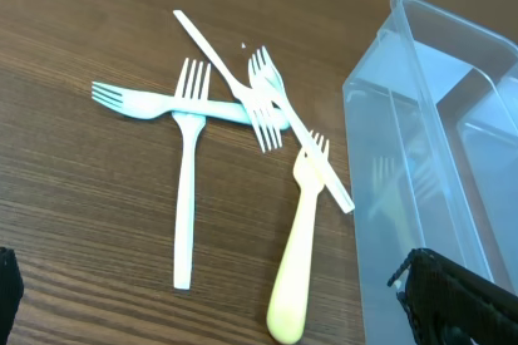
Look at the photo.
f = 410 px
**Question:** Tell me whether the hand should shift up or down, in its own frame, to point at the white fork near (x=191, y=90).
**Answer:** Down

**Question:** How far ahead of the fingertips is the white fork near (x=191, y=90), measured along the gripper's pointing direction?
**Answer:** 232 mm

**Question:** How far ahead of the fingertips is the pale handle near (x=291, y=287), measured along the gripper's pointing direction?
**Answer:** 101 mm

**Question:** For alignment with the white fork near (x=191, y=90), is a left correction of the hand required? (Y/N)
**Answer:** Y

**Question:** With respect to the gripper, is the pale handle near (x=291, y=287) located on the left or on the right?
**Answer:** Right

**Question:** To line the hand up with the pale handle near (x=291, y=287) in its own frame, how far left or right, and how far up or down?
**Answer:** Right by 46 mm, then down by 119 mm

